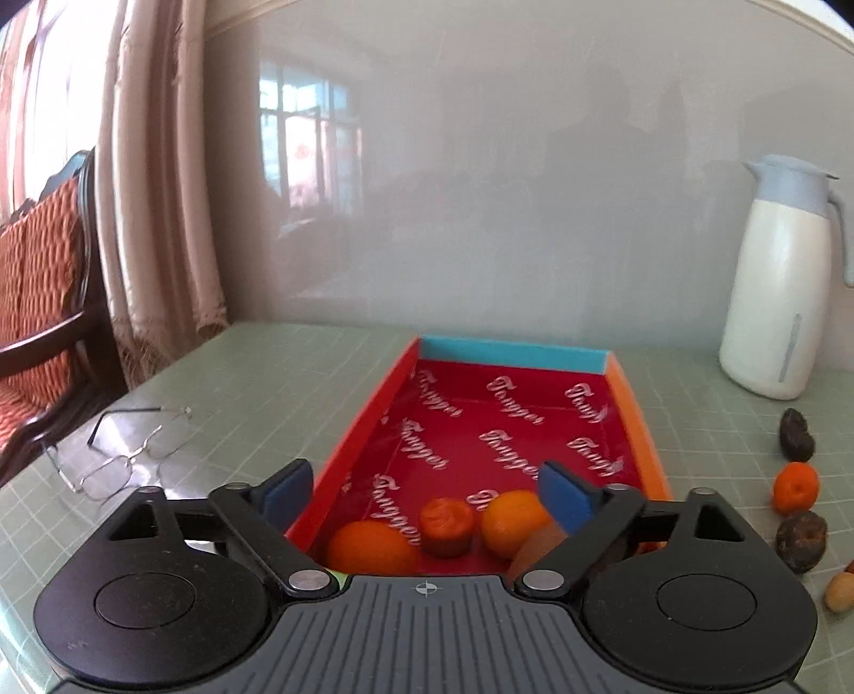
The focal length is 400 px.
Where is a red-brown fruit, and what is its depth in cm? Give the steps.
Pixel: (445, 526)
Endpoints: (418, 528), (475, 528)
Apparent size = 475 - 418 = 57 px
Real size ≈ 3.0 cm
Depth = focal length · real size / apparent size = 400 · 3.0 / 57 = 21.1 cm
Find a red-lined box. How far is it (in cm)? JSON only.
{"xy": [357, 447], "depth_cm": 22.5}
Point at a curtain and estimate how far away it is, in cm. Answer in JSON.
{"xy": [160, 175], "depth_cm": 47.4}
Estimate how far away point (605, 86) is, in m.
0.358
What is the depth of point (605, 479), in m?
0.253
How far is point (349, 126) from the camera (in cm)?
46.7
